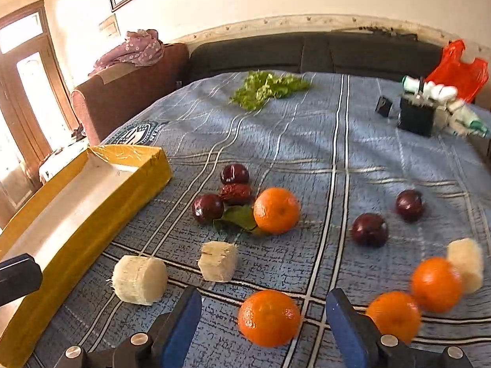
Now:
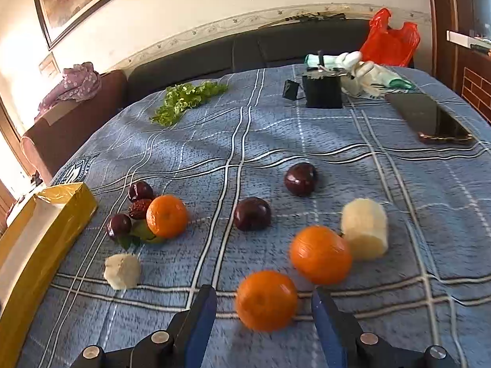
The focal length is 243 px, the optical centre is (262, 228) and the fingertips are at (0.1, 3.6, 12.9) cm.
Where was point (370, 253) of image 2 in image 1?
[468, 289]
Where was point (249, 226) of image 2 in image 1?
[367, 241]
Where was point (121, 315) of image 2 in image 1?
[211, 311]
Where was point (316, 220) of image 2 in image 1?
[422, 248]
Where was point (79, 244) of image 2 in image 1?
[145, 215]
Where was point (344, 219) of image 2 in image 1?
[451, 253]
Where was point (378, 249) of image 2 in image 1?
[474, 287]
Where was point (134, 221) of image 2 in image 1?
[228, 206]
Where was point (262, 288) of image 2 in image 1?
[401, 308]
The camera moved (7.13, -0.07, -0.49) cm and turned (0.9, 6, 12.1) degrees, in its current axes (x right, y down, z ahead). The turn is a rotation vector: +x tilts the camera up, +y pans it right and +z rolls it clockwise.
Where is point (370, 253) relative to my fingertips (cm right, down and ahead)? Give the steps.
In image 1: (468, 289)
Lens distortion: too large to triangulate
Estimated depth: about 14.1 cm
Right of the camera: about 6.8 cm
Down from the camera: about 1.6 cm
From the fingertips = (right, down, depth) - fingertips = (6.8, 1.6, 14.1) - (0.1, 3.6, 12.9) = (6.7, -2.0, 1.2) cm
Between the fingers? no
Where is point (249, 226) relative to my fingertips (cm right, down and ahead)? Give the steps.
In image 1: (367, 241)
Lens distortion: too large to triangulate
Estimated depth: about 18.0 cm
Right of the camera = (x - centre x) * depth / focal length = (249 - 262) * 18.0 / 243 = -1.0 cm
Down from the camera = (y - centre y) * depth / focal length = (226 - 228) * 18.0 / 243 = -0.1 cm
From the fingertips = (right, down, depth) - fingertips = (-1.0, -0.1, 18.0) - (0.1, 3.6, 12.9) = (-1.1, -3.7, 5.1) cm
Between the fingers? no
